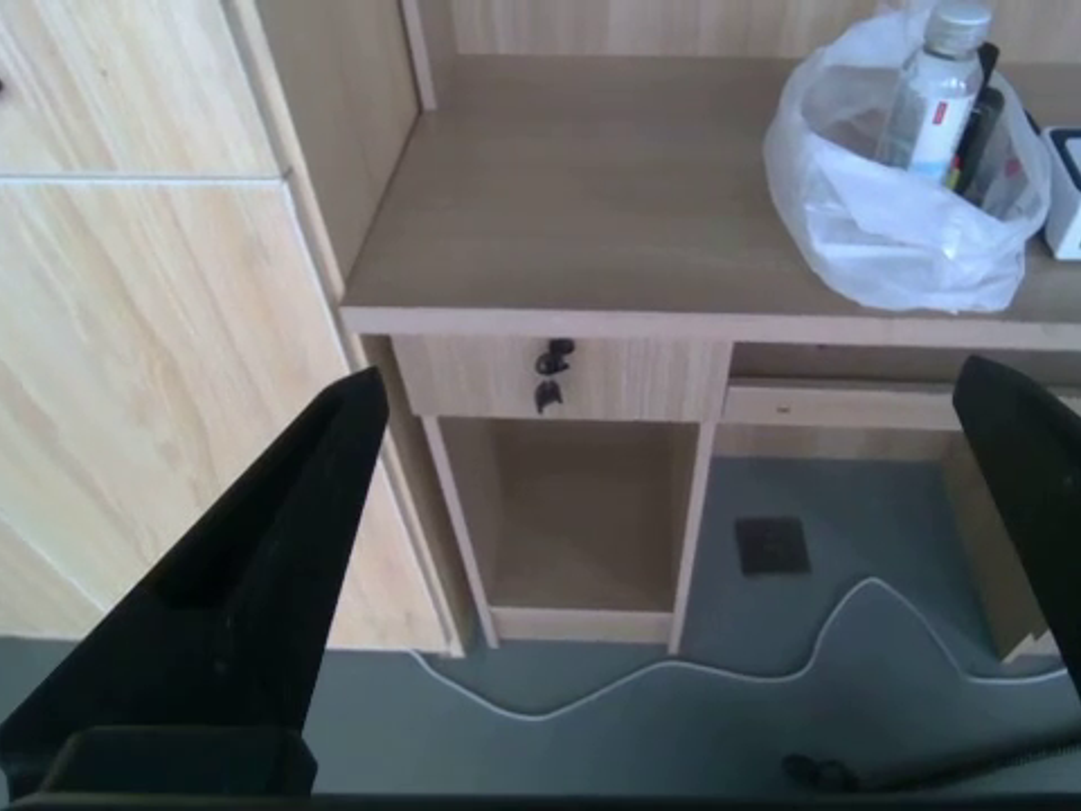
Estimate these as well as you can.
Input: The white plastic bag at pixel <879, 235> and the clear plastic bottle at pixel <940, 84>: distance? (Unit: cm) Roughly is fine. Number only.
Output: 11
